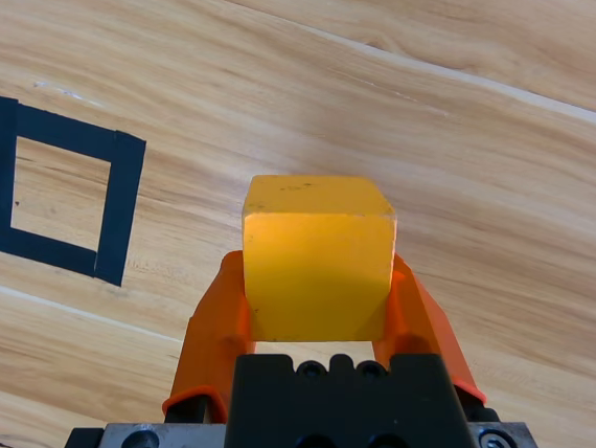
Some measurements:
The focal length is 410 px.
Assess if the yellow cube at [318, 259] is at a larger distance from the camera than the spot at pixel [442, 393].

Yes.

i need the depth for the spot at pixel [504, 53]
(Unit: mm) No need to be exact.

Roughly 227 mm.

In the actual world, the yellow cube at [318, 259] is how far from the spot at pixel [455, 170]? (Unit: mm) No need to be exact.

Roughly 161 mm.

hey which is further back, the spot at pixel [455, 170] or the spot at pixel [176, 332]

The spot at pixel [176, 332].

the camera and the spot at pixel [50, 43] less than 400 mm apart?

Yes.

Report the point-to-point distance between the spot at pixel [442, 393] and the spot at pixel [352, 107]. (Unit: mm) No need to be exact.

Roughly 193 mm.

From where this photo was taken, how far away is the spot at pixel [352, 107]? (Unit: mm) No need to be exact.

Roughly 240 mm.

